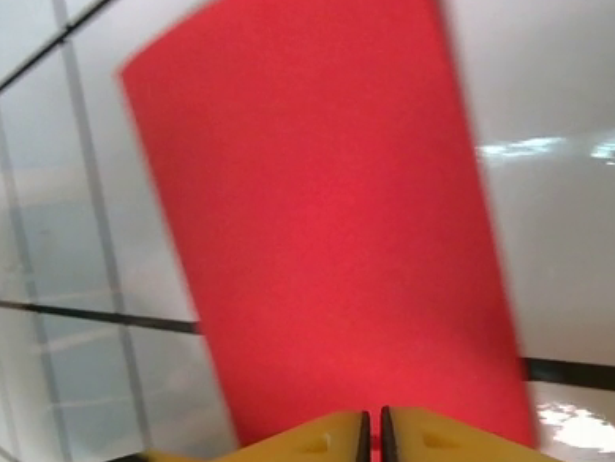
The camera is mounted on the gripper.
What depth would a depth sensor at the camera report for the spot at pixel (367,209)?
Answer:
12.0 centimeters
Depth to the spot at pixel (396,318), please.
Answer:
12.0 centimeters
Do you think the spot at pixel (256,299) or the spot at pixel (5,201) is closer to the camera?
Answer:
the spot at pixel (256,299)
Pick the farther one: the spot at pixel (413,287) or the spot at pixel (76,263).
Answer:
the spot at pixel (76,263)
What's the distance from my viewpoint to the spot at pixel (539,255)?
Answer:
9.4 centimeters
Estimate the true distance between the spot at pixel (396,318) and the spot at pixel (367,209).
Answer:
2.2 centimeters
